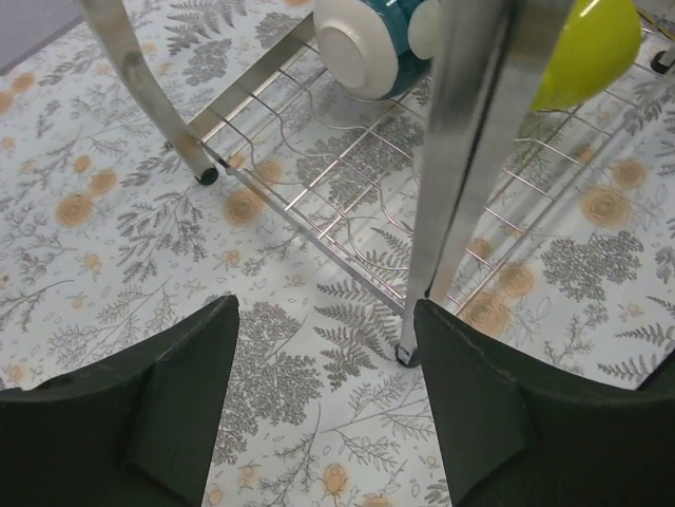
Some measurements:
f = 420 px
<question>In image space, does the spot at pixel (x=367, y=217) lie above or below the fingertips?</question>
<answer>The spot at pixel (x=367, y=217) appears above the fingertips in the image.</answer>
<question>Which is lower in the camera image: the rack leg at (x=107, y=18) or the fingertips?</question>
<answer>In the camera image, the fingertips appear lower than the rack leg at (x=107, y=18).</answer>
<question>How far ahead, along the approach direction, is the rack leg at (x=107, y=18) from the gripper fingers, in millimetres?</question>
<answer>I'd say 164 mm.</answer>
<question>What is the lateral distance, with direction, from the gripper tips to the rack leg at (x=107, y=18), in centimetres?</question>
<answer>12 cm left.</answer>
